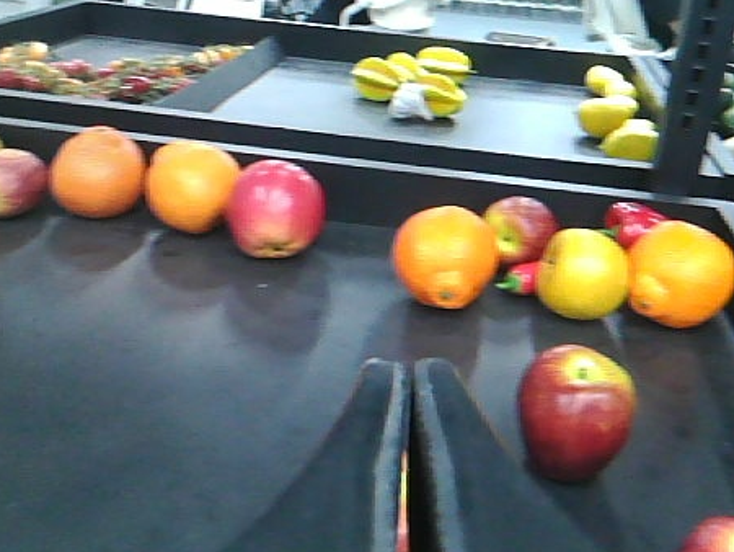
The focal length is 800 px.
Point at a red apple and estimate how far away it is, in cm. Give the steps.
Location: (274, 208)
Edges: (274, 159), (274, 257)
Size in the image = 257 - 159 = 98 px
Physical size ≈ 9.7 cm
Distance from the camera = focal length · physical size / size in the image = 800 · 9.7 / 98 = 79.2 cm
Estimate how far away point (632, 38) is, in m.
2.804
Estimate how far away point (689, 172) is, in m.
0.884
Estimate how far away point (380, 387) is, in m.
0.106
